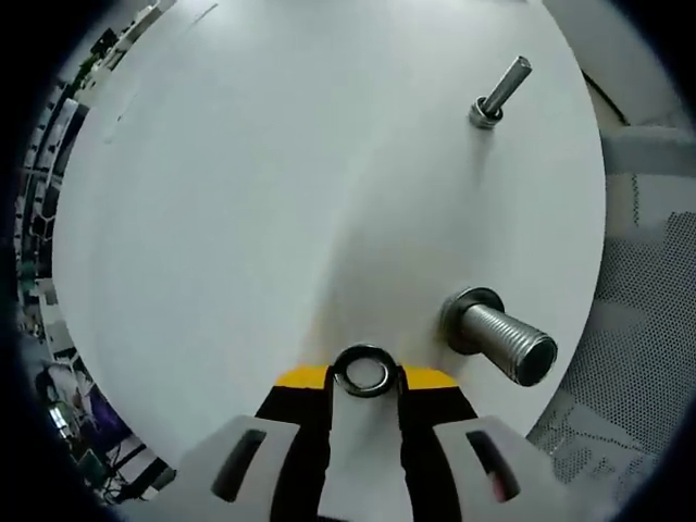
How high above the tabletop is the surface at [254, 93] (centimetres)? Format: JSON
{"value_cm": 0.0}
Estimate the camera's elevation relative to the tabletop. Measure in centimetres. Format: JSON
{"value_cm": 12.2}
